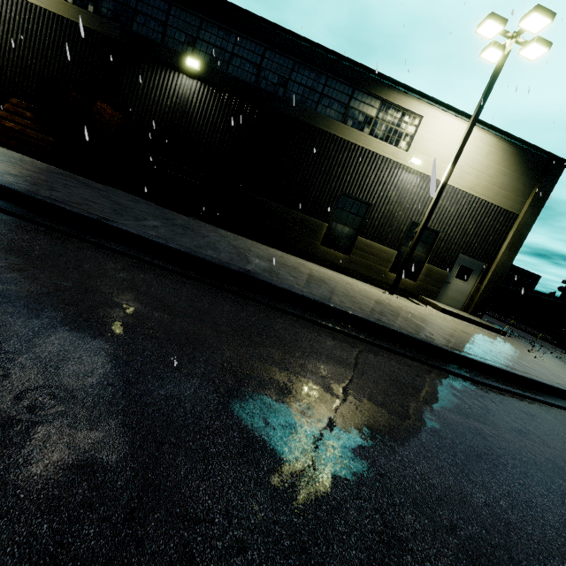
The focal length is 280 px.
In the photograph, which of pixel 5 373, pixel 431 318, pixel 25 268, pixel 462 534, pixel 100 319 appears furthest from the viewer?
pixel 431 318

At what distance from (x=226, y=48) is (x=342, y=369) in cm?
1340

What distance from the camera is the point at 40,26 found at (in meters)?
10.8

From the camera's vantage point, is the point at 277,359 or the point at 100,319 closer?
the point at 100,319

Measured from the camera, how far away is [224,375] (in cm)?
217

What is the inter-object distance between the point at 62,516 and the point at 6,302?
5.67 ft

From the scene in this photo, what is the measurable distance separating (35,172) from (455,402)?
9.31 metres

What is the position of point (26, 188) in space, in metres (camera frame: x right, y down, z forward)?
(-3.98, -1.46, 4.38)

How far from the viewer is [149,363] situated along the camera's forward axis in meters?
1.98

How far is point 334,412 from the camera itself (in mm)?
2268

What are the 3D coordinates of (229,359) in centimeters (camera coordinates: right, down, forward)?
(-46, 65, 241)

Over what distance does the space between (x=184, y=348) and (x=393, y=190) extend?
41.1ft

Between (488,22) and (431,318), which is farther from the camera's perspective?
(488,22)

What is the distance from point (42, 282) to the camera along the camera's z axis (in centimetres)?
247

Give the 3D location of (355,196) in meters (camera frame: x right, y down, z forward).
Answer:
(3.20, -3.79, 12.43)

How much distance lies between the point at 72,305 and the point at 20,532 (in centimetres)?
175

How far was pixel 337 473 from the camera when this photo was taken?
1673 mm

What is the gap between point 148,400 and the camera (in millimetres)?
1653

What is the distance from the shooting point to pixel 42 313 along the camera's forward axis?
81.2 inches

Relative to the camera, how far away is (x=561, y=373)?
25.7 feet

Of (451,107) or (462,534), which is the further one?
(451,107)

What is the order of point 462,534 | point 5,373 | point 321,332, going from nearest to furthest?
point 5,373 → point 462,534 → point 321,332

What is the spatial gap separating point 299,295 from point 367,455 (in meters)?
2.87
